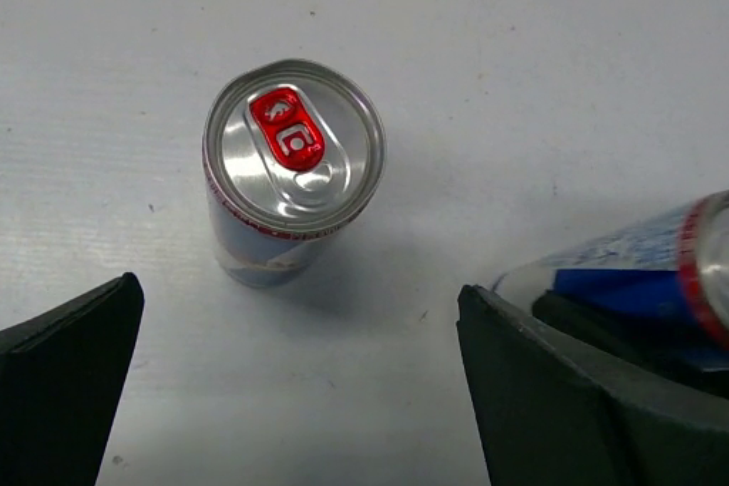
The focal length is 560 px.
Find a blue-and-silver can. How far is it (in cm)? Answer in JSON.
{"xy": [295, 136], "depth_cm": 15.7}
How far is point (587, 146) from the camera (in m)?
0.327
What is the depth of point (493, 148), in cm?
31.6
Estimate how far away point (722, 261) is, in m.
0.154
